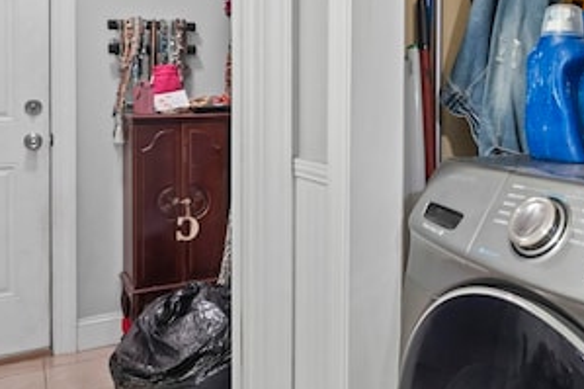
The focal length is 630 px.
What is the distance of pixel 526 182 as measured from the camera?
2.69 feet

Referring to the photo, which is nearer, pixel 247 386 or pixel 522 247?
pixel 522 247

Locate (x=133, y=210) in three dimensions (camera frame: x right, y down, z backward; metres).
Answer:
(-0.64, 0.06, -2.76)

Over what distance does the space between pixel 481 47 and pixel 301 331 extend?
2.26 ft

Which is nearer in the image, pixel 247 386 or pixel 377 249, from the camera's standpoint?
pixel 377 249

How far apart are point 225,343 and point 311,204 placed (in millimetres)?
995

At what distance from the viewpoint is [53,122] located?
114 inches

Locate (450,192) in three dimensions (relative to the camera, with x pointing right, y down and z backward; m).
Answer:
(0.25, 0.00, -0.96)

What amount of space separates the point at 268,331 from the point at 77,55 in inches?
77.6

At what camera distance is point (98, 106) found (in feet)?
9.75

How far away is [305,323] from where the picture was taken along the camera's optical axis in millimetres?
1315

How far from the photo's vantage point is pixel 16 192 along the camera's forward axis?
9.57ft

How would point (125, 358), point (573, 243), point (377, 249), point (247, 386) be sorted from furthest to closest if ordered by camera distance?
point (125, 358)
point (247, 386)
point (377, 249)
point (573, 243)

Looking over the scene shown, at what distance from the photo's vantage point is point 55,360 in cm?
297

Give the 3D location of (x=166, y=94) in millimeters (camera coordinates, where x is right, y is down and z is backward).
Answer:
(-525, -438, -2832)

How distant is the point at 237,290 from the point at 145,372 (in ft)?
2.73

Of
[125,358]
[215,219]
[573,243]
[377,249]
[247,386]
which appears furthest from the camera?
[215,219]

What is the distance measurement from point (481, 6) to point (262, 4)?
46cm

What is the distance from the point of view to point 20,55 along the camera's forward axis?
9.36 feet

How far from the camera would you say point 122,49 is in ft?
9.62

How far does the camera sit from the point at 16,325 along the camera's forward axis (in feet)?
9.74

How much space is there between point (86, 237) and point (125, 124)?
54 centimetres

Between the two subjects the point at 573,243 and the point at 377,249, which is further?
the point at 377,249
